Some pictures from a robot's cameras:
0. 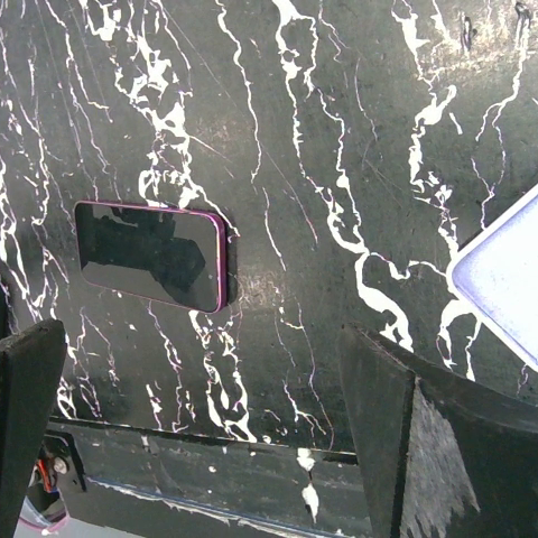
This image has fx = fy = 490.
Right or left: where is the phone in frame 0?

left

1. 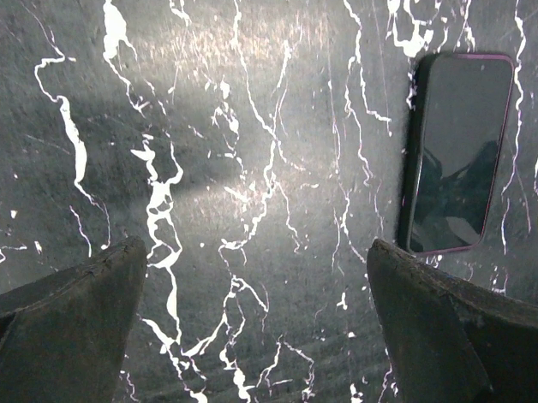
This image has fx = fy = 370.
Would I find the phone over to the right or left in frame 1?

right

